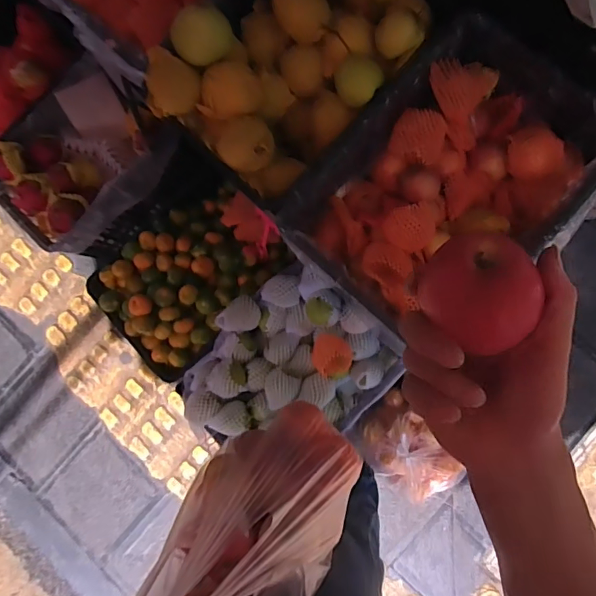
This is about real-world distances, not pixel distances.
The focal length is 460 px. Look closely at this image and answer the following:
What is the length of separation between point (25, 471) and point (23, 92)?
1117mm

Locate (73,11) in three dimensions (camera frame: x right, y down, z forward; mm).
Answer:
(-387, -504, 838)

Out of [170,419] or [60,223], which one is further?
[170,419]

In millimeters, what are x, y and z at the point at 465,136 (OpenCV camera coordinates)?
(302, -291, 775)

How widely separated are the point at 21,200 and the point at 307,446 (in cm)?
107.6

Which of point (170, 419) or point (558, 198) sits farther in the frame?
point (170, 419)

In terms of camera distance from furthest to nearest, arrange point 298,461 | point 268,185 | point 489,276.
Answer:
point 268,185 > point 298,461 > point 489,276

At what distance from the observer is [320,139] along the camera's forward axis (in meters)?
0.82

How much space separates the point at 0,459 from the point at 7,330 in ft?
1.33

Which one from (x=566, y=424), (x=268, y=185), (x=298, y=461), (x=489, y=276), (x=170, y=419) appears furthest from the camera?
(x=170, y=419)

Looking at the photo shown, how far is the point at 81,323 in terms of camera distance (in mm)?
1524

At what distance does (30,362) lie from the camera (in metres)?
1.58

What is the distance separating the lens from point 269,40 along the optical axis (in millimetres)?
826

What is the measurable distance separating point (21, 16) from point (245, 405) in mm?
1226

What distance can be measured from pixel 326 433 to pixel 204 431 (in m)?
0.52

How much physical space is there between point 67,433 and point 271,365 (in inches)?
33.52

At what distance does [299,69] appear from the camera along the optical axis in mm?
795

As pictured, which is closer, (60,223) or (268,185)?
(268,185)

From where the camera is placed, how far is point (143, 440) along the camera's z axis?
1472 mm

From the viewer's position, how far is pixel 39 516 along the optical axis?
60.33 inches

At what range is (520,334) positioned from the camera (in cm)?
24.4

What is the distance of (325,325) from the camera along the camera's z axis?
1.01 m

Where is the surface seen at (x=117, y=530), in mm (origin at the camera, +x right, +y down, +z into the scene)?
(-537, 704, 1495)
